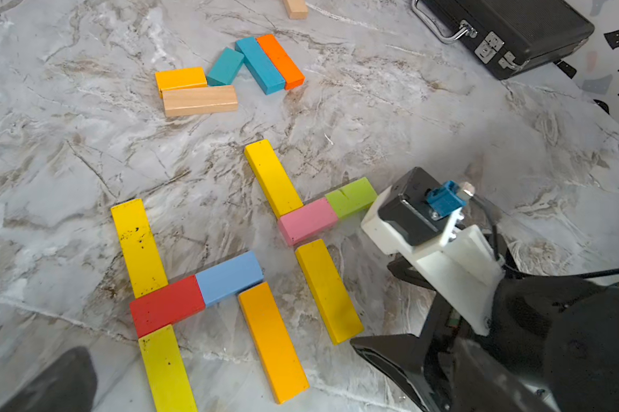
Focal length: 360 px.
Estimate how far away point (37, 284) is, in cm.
32.3
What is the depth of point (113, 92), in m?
0.444
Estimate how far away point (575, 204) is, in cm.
48.3
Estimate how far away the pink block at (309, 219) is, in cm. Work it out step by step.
Physical size ≈ 6.2 cm
Endpoints: (282, 234), (331, 208)
Size in the image = √((331 - 282)² + (234 - 208)²) = 55 px
Depth = focal length × physical size / size in the image = 360 × 6.2 / 55 = 40.6 cm
